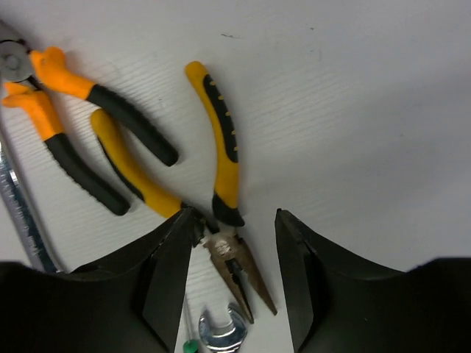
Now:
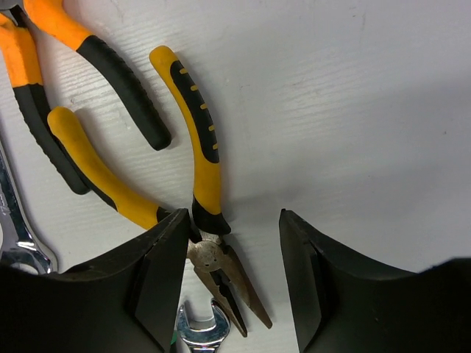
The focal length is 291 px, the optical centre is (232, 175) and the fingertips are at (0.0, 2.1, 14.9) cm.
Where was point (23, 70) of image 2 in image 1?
[48, 125]
